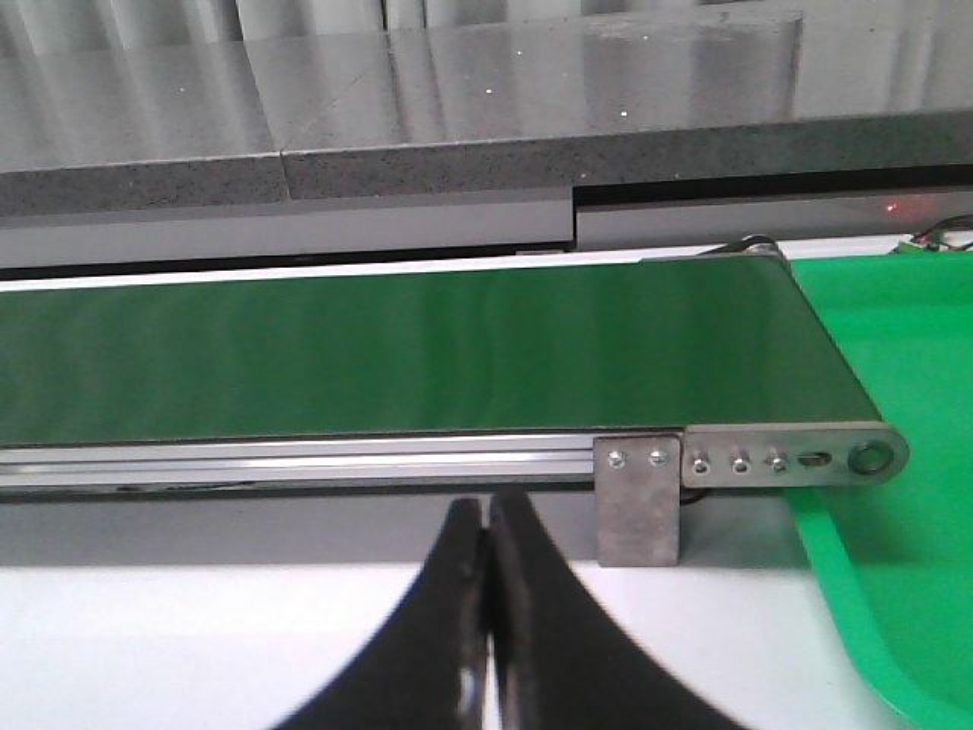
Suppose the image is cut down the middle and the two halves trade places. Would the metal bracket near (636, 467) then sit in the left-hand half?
yes
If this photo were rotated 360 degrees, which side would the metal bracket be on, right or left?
right
